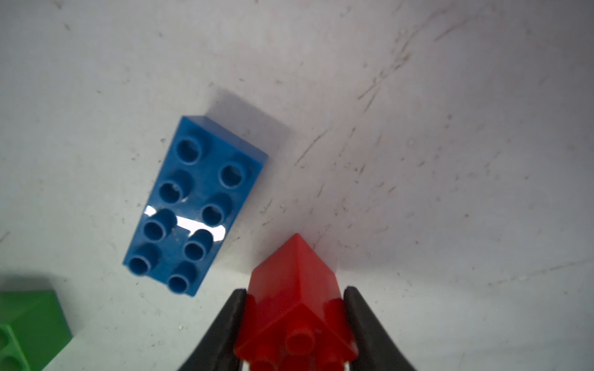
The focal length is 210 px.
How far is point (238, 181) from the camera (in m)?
0.074
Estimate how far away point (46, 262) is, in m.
0.103
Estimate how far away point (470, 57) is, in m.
0.084
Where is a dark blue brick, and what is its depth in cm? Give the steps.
Position in the image: (196, 206)
Opposite edges: (153, 187), (230, 227)
Apparent size = √((230 - 153)² + (227 - 187)²) = 87 px
Actual size ≈ 3.1 cm
Distance = focal length · actual size / apparent size = 210 · 3.1 / 87 = 7.5 cm
